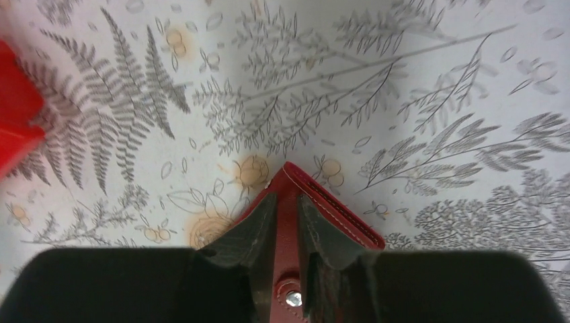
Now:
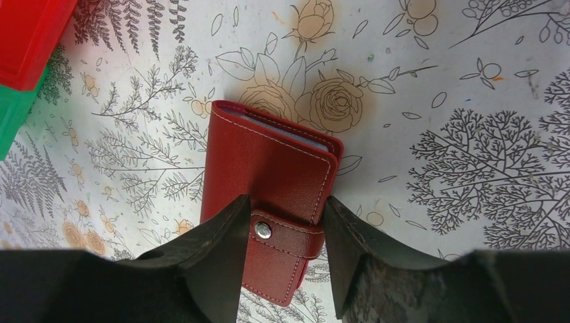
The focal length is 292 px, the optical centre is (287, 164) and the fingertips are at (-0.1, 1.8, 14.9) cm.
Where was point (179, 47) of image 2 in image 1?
[128, 185]
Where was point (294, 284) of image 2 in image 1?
out of view
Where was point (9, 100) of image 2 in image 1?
out of view
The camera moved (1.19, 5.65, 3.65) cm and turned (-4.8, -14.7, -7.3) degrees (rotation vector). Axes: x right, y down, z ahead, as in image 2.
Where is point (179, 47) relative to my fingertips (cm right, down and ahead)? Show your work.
In image 1: (128, 185)
Lens distortion: small
With the camera's turn undone = (128, 185) rotated by (4.8, 14.7, 7.3) degrees = (215, 146)
Parallax in y = 146 − 47 = 99 px
Pixels from centre = 146 − 164 = -18 px
Depth = (focal length × move down − pixels from centre × move ahead) / parallax = (292 × 5.65 − (-18) × 3.65) / 99 = (1649.8 − (-65.7)) / 99 = 1715.5 / 99 = 17.3 cm
Right of the camera = (x − centre x) × depth / focal length = (179 − 287) × 17.3 / 292 = -6.4 cm
Down from the camera = (y − centre y) × depth / focal length = (47 − 164) × 17.3 / 292 = -6.9 cm
Offset = (right, down, depth) − fingertips = (-6.4, -6.9, 17.3) − (-0.1, 1.8, 14.9) = (-6.3, -8.7, 2.4) cm
If I closed now, would that point be between the fingertips? no
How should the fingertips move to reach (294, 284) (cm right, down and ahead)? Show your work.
In image 1: out of view, so can't triangulate
Estimated depth ≈ 16.4 cm
Right of the camera = (x − centre x) × depth / focal length = (294 − 287) × 16.4 / 292 = 0.4 cm
Down from the camera = (y − centre y) × depth / focal length = (284 − 164) × 16.4 / 292 = 6.7 cm
Offset = (right, down, depth) − fingertips = (0.4, 6.7, 16.4) − (-0.1, 1.8, 14.9) = (0.5, 4.9, 1.5) cm
If I closed now, would that point be between the fingertips? no
